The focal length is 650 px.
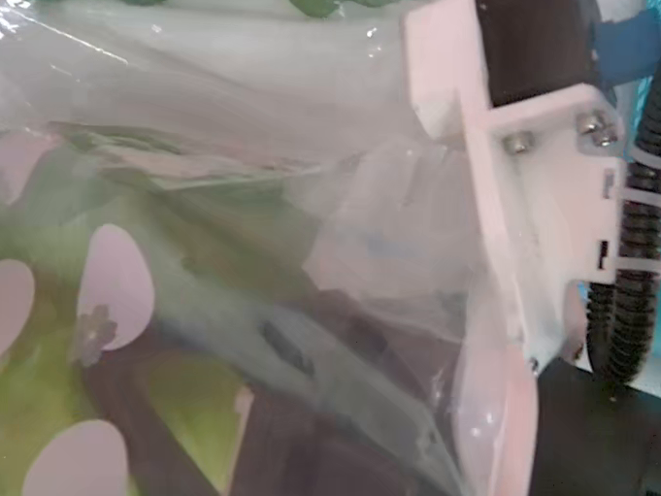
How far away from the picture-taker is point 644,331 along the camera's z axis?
0.131 metres

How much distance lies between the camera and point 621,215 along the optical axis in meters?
0.121

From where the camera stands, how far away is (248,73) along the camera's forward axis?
29.8 centimetres

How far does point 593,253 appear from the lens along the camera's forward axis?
0.129m

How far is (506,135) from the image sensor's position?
134mm

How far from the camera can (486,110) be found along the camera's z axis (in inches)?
5.30
